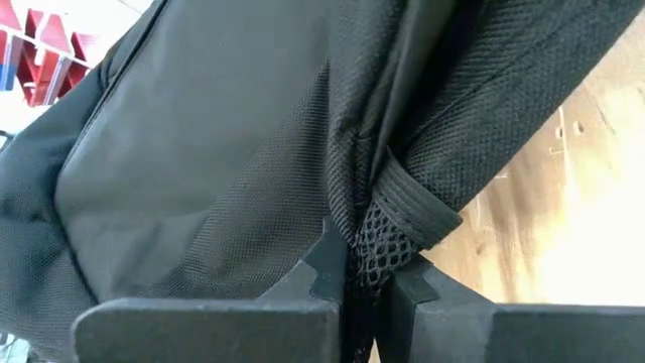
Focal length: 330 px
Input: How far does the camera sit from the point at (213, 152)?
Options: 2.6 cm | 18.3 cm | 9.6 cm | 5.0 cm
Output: 18.3 cm
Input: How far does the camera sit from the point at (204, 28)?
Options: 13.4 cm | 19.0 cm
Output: 19.0 cm
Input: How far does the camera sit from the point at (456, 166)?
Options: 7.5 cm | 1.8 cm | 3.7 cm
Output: 7.5 cm
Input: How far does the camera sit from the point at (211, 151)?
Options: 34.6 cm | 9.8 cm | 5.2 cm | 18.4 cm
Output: 18.4 cm
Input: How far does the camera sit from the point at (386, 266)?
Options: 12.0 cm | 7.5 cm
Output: 7.5 cm
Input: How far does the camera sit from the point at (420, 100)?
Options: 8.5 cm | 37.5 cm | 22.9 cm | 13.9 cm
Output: 8.5 cm
